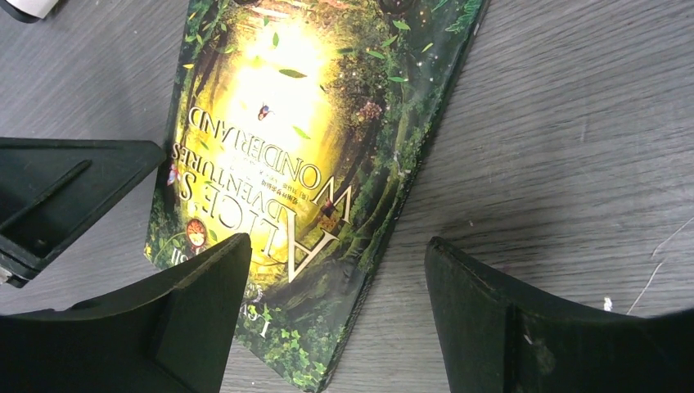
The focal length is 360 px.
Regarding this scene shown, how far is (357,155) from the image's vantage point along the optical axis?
0.152 metres

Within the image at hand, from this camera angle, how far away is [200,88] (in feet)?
0.628

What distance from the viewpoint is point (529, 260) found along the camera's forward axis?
0.442ft

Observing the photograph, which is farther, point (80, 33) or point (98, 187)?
point (80, 33)

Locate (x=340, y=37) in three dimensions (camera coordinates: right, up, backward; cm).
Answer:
(-0.1, 6.9, -14.9)

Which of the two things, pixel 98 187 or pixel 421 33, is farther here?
pixel 98 187

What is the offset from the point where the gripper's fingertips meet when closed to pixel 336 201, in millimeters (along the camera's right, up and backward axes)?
(0, 18, -10)

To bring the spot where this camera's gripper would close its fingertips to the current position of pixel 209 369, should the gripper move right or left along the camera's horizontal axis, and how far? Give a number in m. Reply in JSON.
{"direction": "left", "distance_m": 0.037}

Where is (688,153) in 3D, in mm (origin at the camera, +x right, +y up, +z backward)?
(108, 15, -109)

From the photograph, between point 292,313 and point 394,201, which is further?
point 292,313

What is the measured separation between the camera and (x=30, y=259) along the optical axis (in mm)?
157

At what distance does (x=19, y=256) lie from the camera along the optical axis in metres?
0.155

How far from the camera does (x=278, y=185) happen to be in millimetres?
173

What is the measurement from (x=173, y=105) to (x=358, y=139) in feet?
0.406

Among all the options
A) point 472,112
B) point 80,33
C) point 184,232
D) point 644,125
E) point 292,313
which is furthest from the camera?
point 80,33

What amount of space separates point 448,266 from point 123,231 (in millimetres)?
261

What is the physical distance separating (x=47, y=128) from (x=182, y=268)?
327 millimetres

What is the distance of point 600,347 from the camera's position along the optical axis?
5.0 cm

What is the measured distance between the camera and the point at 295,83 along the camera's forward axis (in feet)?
0.530

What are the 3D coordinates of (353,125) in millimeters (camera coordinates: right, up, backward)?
(4, 32, -151)

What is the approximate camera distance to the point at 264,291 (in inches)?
7.37

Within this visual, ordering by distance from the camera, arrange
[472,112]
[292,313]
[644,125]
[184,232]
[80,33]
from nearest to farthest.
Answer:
[644,125]
[472,112]
[292,313]
[184,232]
[80,33]

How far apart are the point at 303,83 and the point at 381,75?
0.038m

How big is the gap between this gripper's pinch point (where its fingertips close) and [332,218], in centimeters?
1.6

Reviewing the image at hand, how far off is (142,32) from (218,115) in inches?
4.36

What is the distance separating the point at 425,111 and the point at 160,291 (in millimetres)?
108

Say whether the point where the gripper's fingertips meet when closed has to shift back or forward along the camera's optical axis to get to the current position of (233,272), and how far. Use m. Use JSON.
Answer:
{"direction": "back", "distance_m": 0.021}
